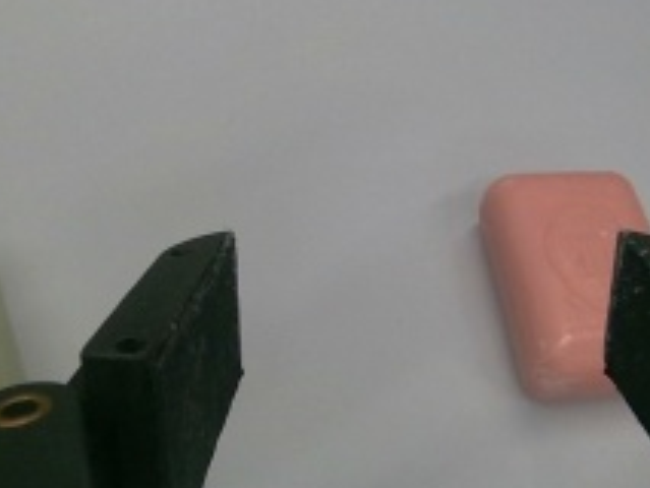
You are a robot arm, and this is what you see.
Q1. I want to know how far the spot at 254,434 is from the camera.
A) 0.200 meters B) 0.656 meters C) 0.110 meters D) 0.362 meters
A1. A

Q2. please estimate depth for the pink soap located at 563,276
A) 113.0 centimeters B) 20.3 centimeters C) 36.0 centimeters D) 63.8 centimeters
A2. B

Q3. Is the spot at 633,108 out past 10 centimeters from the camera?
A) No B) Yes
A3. B

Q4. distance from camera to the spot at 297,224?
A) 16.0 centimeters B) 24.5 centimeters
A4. B

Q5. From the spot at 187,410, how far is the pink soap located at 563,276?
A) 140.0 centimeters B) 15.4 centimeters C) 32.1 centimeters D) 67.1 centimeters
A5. B

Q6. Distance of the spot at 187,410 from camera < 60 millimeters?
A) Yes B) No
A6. B

